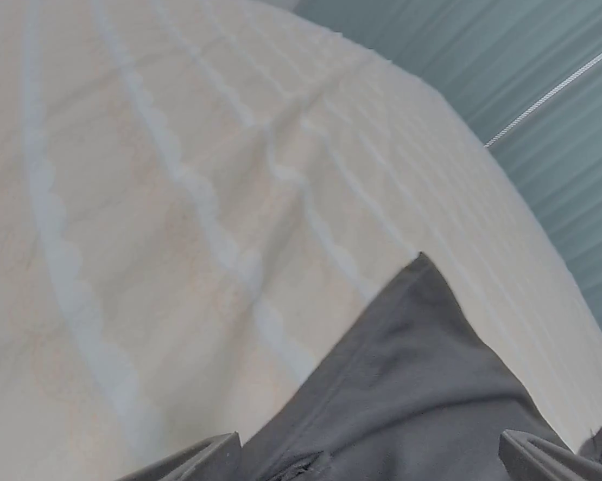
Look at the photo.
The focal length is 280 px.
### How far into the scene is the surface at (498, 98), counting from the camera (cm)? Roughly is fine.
118

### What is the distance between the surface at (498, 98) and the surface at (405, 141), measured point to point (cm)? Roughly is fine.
127

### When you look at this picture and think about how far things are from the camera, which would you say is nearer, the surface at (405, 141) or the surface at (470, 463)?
surface at (470, 463)

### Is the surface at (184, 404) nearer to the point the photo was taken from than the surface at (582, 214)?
yes

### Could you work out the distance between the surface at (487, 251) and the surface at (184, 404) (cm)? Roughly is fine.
41

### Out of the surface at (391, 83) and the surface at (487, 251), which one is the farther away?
surface at (391, 83)

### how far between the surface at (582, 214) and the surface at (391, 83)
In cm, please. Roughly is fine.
127

